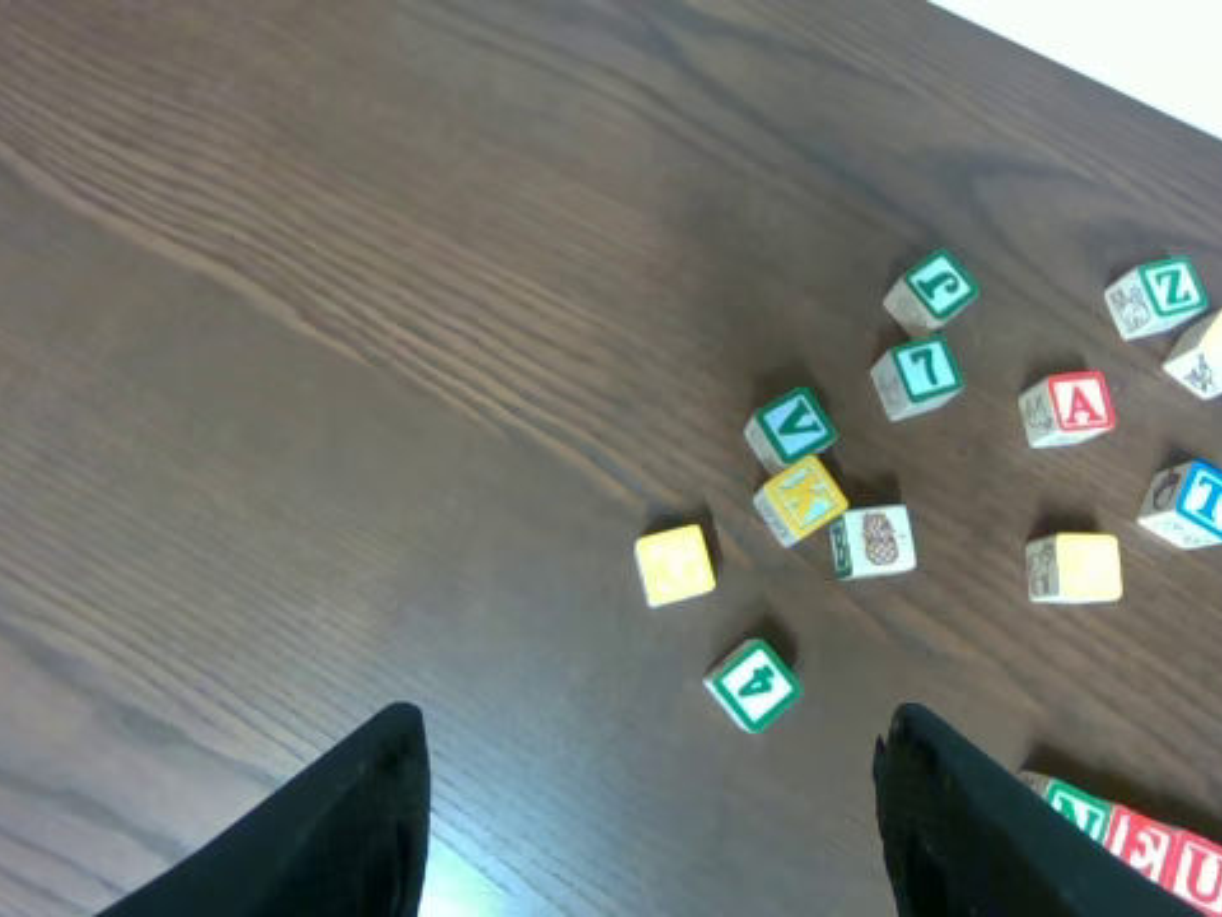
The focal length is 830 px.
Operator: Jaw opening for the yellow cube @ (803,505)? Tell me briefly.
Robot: Looks like 3.5 centimetres.
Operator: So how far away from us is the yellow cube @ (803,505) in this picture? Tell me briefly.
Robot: It's 38.1 centimetres away.
